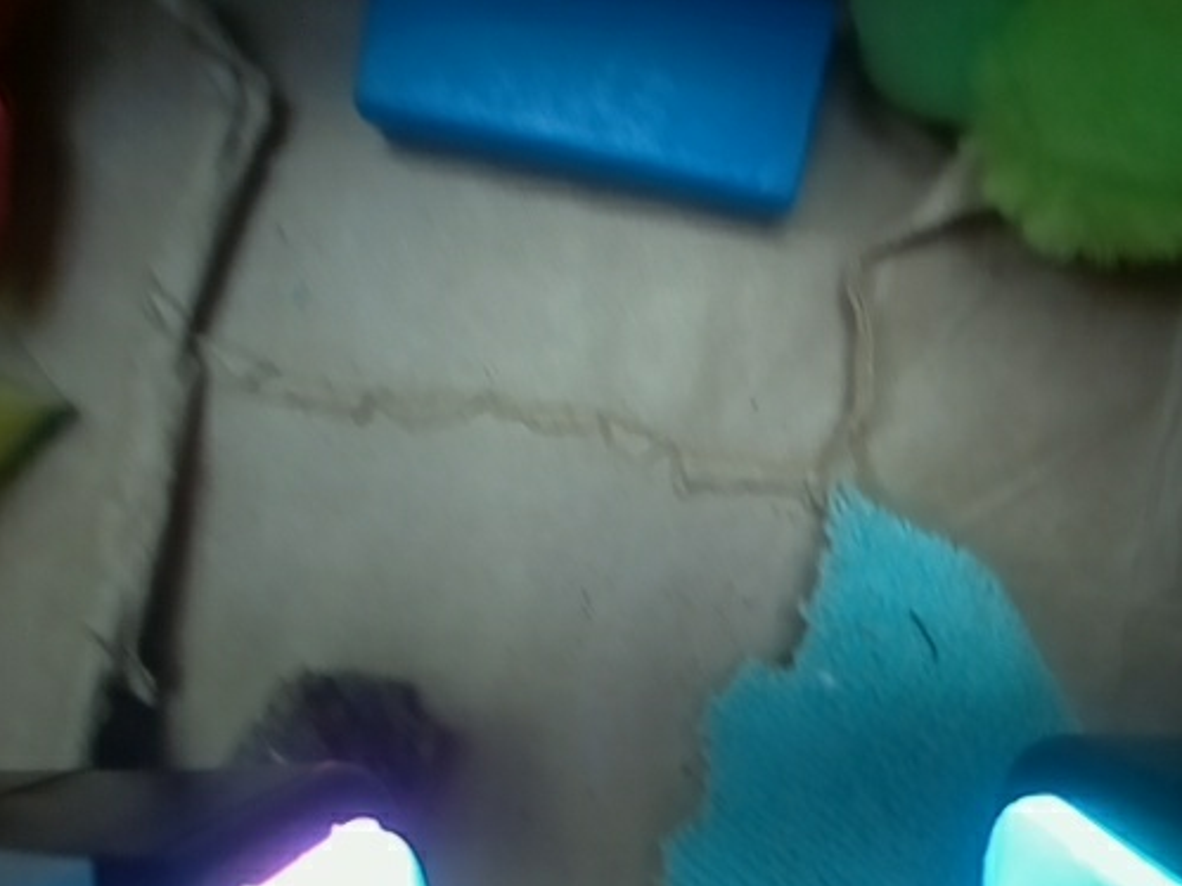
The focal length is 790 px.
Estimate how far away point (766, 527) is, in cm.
12.9
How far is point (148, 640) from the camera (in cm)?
11.5
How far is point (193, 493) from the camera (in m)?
0.116
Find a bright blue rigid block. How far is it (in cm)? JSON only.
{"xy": [595, 67], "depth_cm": 10.2}
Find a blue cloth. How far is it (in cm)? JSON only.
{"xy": [865, 790], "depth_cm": 11.1}
